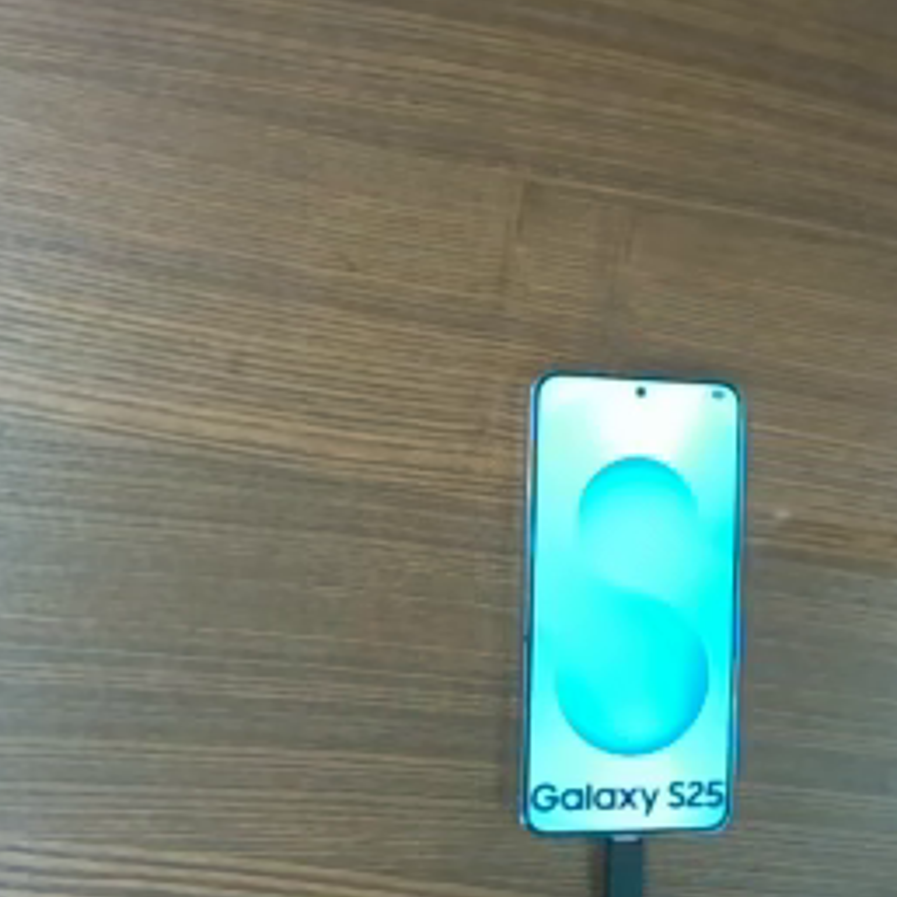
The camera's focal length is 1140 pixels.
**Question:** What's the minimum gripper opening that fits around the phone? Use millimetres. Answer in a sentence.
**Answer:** Edge to edge, the phone spans 69 mm.

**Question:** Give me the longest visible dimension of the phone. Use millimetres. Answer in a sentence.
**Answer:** The object referred to as the phone is roughly 144 mm long.

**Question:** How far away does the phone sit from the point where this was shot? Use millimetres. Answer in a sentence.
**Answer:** In this image, the depth of the phone is roughly 357 mm.

